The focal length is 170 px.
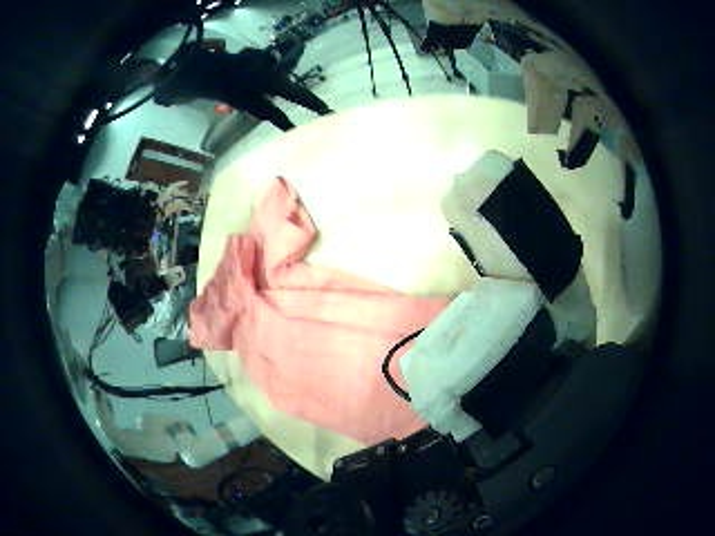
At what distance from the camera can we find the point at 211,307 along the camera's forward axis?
0.25m

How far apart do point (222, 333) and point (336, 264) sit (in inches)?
10.44

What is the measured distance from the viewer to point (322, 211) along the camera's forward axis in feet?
0.70

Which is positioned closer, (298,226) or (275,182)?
(298,226)

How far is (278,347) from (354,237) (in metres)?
0.18

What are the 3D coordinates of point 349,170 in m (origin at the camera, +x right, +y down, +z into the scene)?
(-0.003, -0.117, 0.197)

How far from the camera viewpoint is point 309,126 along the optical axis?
0.24 metres

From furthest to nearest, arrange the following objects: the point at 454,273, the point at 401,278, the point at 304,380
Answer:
the point at 304,380 > the point at 401,278 > the point at 454,273

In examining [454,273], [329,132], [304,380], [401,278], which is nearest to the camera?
[454,273]

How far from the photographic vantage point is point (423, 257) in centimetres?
15.2

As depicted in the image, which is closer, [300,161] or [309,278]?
[309,278]

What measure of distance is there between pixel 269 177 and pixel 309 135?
11.2cm

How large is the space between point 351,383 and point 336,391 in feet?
0.10

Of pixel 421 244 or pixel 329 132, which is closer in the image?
pixel 421 244

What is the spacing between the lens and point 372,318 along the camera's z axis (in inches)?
6.47

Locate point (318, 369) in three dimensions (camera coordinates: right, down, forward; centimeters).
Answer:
(-4.2, 13.2, 18.7)

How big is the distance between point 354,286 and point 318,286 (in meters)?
0.05

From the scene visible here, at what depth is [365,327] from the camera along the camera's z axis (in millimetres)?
167

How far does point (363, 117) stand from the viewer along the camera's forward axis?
0.627 ft

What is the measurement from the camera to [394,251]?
16.7cm

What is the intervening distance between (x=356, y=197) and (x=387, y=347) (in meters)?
0.17

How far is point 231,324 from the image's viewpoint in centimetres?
25.7

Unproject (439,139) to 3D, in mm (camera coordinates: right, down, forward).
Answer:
(95, -135, 145)
